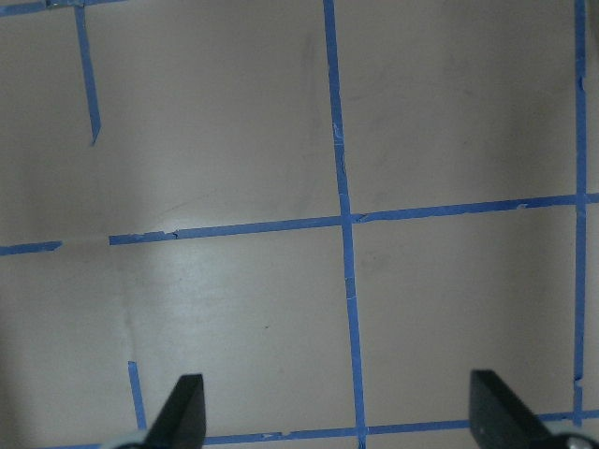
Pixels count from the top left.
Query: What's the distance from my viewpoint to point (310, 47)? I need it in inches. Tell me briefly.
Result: Looking through the camera, point (310, 47) is about 16.5 in away.
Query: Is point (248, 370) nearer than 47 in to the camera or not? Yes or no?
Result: Yes.
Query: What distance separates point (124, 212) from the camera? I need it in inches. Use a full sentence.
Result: Relative to the camera, point (124, 212) sits at a depth of 17.9 in.
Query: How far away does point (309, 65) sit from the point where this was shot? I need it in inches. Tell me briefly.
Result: The z-distance from the camera to point (309, 65) is 16.6 in.
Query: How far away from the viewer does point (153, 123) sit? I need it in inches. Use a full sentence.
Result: In this image, the depth of point (153, 123) is roughly 17.2 in.
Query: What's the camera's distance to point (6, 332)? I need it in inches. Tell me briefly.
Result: The camera's distance to point (6, 332) comes out to 19.0 in.
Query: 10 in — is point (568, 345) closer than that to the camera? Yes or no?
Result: No.
